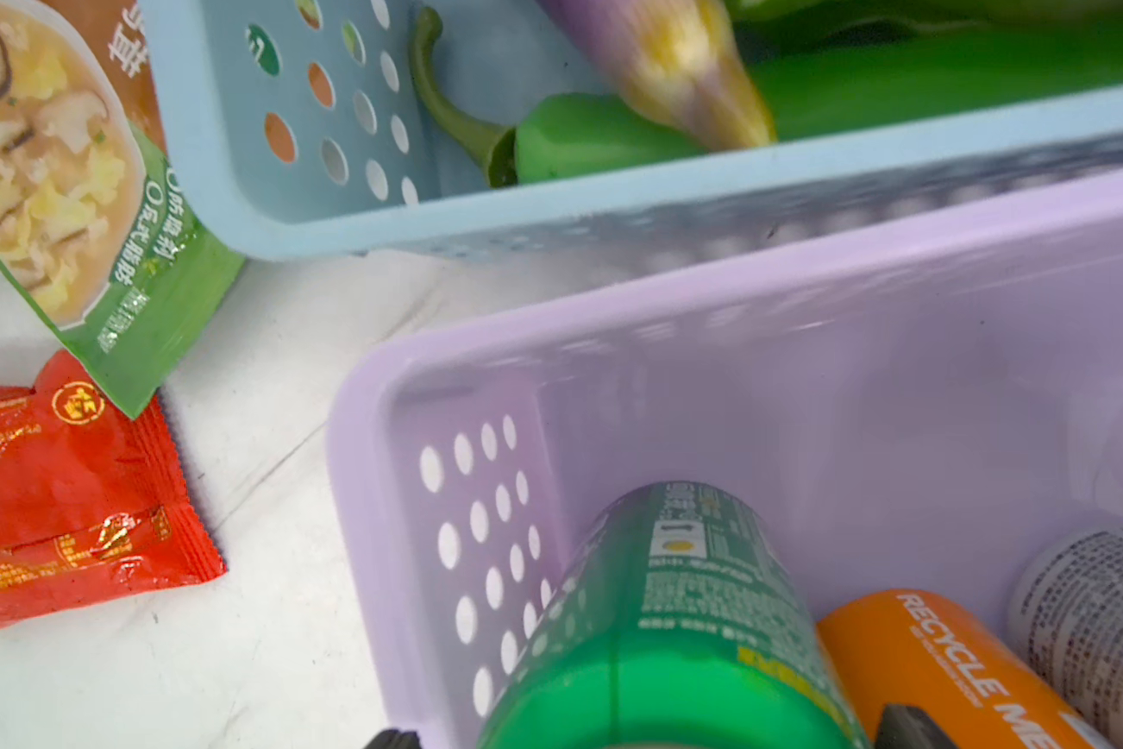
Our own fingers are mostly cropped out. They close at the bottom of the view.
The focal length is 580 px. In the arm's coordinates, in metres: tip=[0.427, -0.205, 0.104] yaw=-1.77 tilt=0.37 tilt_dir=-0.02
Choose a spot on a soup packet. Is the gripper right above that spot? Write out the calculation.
Soup packet: pixel (27, 123)
Where the gripper would land: (625, 562)
Gap right in the picture ≈ -0.171 m
Gap up in the picture ≈ 0.121 m
Picture right, in the arm's axes = (cos(yaw), sin(yaw)) = (cos(-1.77), sin(-1.77)) = (-0.198, -0.980)
Picture up, in the arm's axes = (-sin(yaw), cos(yaw)) = (0.980, -0.198)
Move = gap right × picture right + gap up × picture up = -0.171 × (-0.198, -0.980) + 0.121 × (0.980, -0.198) = (0.152, 0.144) m
Goal = tip + move = (0.427, -0.205) + (0.152, 0.144) = (0.579, -0.061) m
Distance to move = √(0.152² + 0.144²) = 0.209 m
Lined up (within 0.02 m)? 0.209 ≥ 0.02, so no
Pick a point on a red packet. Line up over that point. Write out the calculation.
Red packet: pixel (27, 501)
Where the gripper would land: (625, 562)
Gap right in the picture ≈ -0.181 m
Gap up in the picture ≈ 0.018 m
Picture right, in the arm's axes = (cos(yaw), sin(yaw)) = (cos(-1.77), sin(-1.77)) = (-0.198, -0.980)
Picture up, in the arm's axes = (-sin(yaw), cos(yaw)) = (0.980, -0.198)
Move = gap right × picture right + gap up × picture up = -0.181 × (-0.198, -0.980) + 0.018 × (0.980, -0.198) = (0.053, 0.174) m
Goal = tip + move = (0.427, -0.205) + (0.053, 0.174) = (0.480, -0.031) m
Distance to move = √(0.053² + 0.174²) = 0.182 m
Lined up already (within 0.02 m)? 0.182 ≥ 0.02, so no
